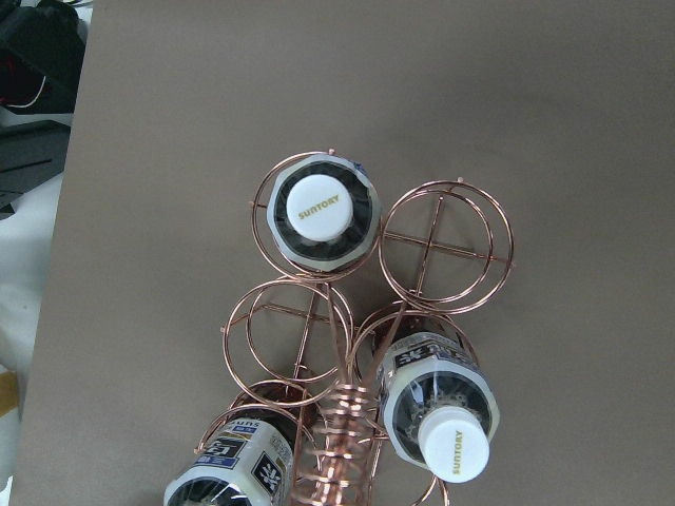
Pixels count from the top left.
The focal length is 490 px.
**what depth is the surface at (138, 149) at
Measure in centimetres.**
45.2 cm

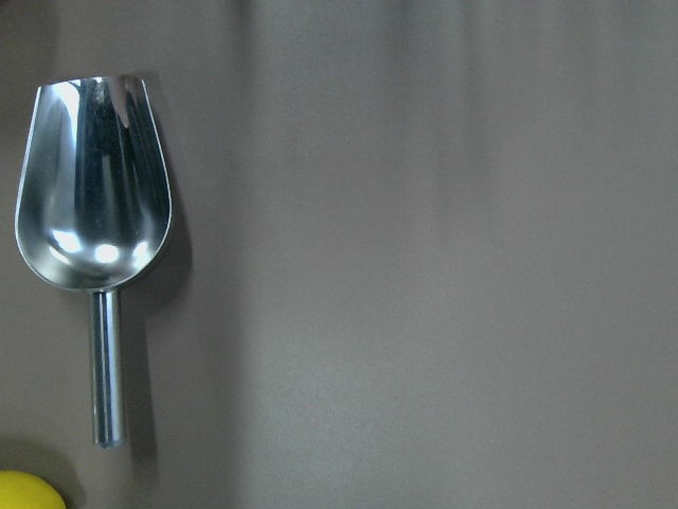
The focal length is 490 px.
**what depth is the surface at (414, 52) at
Measure in centimetres.**
33.8 cm

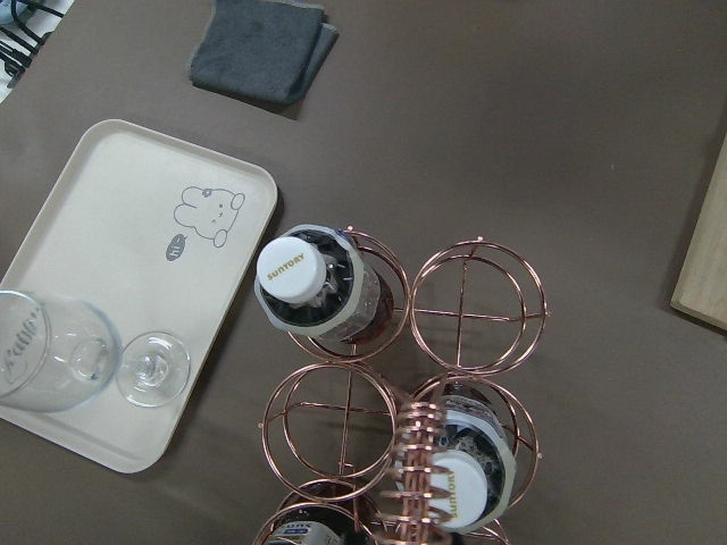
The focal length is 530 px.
**what depth is the surface at (276, 233) at
Measure in centimetres.**
52.3 cm

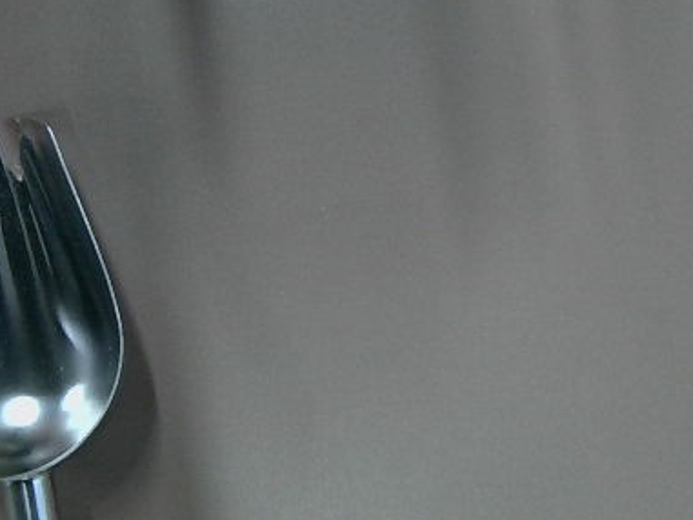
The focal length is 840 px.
**what depth is the surface at (230, 40) at
Measure in centimetres.**
35.8 cm

